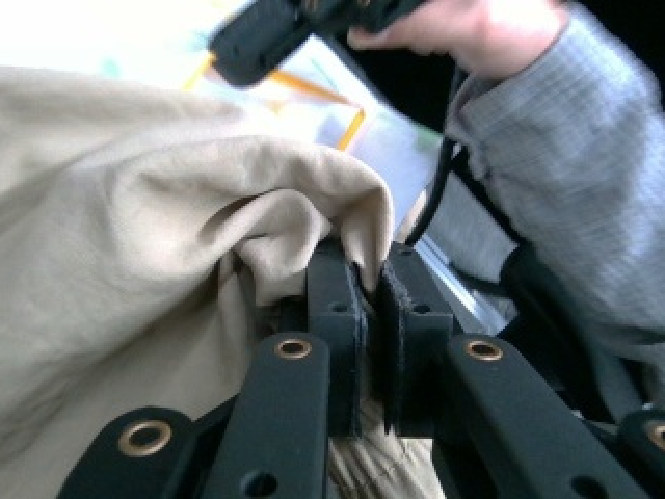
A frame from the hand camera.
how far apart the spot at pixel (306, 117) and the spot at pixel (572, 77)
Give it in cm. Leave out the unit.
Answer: 20.6
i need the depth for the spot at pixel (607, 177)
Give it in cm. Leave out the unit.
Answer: 27.8
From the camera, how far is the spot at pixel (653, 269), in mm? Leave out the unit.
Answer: 299
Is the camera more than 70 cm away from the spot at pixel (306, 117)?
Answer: nope
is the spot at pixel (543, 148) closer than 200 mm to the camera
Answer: nope
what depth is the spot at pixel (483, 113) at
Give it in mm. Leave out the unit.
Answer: 292
